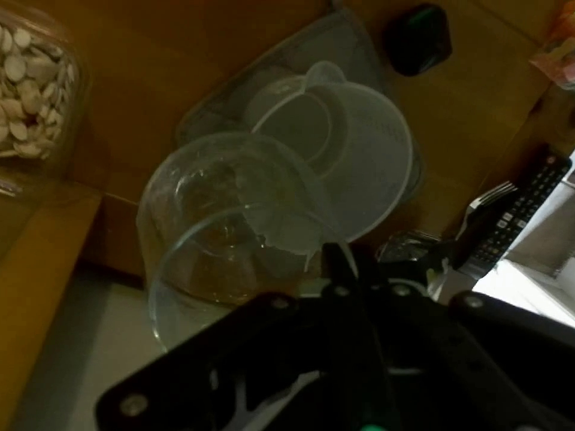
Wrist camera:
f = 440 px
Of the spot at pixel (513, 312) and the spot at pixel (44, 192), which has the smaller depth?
The spot at pixel (513, 312)
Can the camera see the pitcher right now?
Yep
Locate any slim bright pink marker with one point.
I can't see the slim bright pink marker here.
